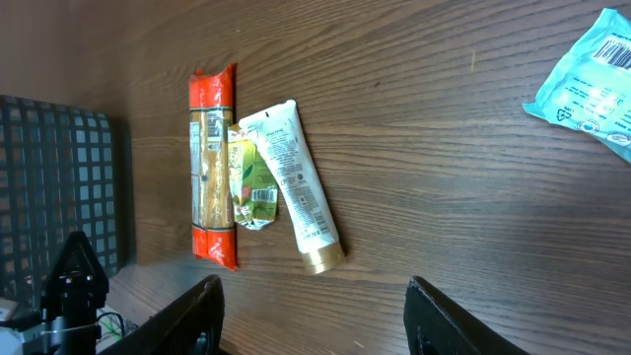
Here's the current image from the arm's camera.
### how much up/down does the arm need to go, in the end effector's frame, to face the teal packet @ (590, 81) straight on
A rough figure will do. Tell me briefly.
Go 0.04m up.

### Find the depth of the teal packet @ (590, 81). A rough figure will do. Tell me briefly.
It's 0.23m away.

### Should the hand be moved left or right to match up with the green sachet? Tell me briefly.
I'd say left.

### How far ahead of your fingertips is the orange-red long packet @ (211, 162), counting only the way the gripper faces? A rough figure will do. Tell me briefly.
0.37m ahead.

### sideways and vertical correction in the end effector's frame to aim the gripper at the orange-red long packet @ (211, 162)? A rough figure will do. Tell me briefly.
It's 0.15m left and 0.11m down.

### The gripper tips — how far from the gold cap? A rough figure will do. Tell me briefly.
The gap is 0.26m.

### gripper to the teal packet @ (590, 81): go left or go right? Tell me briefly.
right

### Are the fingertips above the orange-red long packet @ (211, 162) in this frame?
No.

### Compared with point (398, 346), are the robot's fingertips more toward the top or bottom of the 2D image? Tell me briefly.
The robot's fingertips are nearer the top of the 2D image than point (398, 346).

